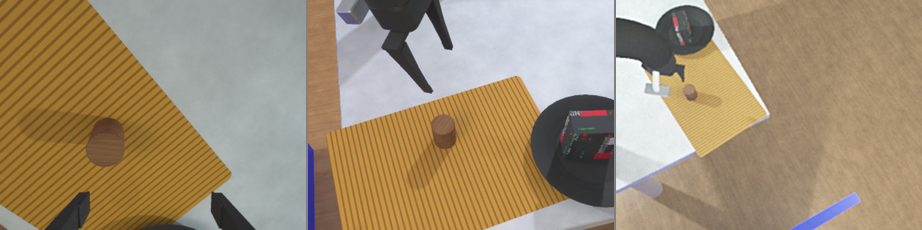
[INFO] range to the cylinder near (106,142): 20.3 cm
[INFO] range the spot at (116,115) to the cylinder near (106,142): 5.1 cm
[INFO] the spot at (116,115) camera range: 24.6 cm
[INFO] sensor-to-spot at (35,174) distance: 25.3 cm
